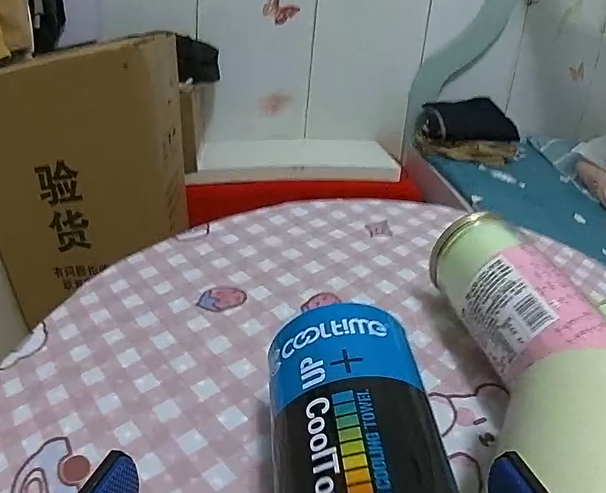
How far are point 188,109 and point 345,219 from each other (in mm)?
991

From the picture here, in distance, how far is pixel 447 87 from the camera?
1.58 meters

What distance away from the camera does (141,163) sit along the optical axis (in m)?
0.88

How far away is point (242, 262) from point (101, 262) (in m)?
0.79

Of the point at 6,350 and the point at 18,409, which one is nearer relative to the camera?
the point at 18,409

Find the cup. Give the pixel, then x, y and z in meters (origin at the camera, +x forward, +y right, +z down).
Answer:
(585, 428), at (0.122, 0.101, 0.059)

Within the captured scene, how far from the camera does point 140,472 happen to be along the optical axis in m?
0.18

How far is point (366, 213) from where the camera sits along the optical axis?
0.41 m

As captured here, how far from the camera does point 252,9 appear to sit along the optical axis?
1383 mm

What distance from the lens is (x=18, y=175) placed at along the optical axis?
2.755ft

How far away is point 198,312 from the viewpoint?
27.9 centimetres

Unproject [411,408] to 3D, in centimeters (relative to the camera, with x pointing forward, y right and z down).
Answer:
(14.2, 3.8, 5.5)

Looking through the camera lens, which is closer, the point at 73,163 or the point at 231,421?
the point at 231,421

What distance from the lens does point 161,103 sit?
0.90 m

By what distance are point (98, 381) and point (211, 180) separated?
1.16 meters

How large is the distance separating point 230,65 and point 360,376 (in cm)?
153.0

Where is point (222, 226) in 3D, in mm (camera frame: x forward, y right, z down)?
(378, -69, -18)

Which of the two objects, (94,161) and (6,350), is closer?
(94,161)
